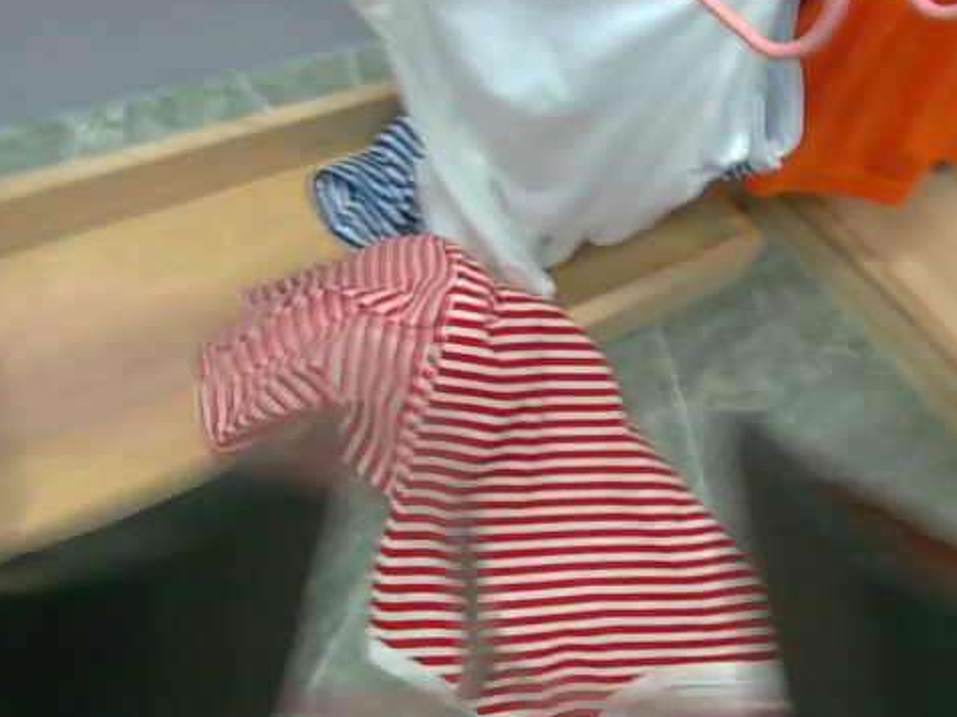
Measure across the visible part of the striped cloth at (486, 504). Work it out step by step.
True size: about 30.6 cm
Edge pixels: (309, 270), (623, 686)
Size in pixels = sqrt((623 - 309)^2 + (686 - 270)^2) = 521 px
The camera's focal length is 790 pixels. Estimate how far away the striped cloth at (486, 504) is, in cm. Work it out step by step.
Distance = focal length * true size / size in pixels = 790 * 30.6 / 521 = 46.4 cm
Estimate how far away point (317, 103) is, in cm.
54.3
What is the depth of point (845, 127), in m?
0.452
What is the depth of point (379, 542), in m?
0.458
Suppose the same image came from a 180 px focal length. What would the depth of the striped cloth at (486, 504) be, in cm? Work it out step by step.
Distance = focal length * true size / size in pixels = 180 * 30.6 / 521 = 10.6 cm
